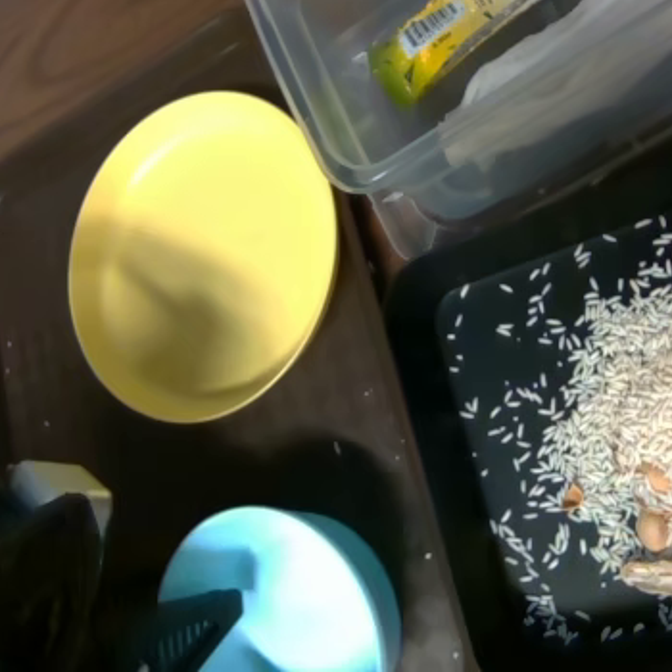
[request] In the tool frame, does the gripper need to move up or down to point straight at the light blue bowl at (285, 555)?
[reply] down
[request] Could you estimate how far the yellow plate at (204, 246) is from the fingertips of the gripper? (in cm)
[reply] 29.4 cm
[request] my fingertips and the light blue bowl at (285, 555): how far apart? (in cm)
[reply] 21.1 cm
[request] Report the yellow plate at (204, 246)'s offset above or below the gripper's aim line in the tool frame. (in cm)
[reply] 3.6 cm down
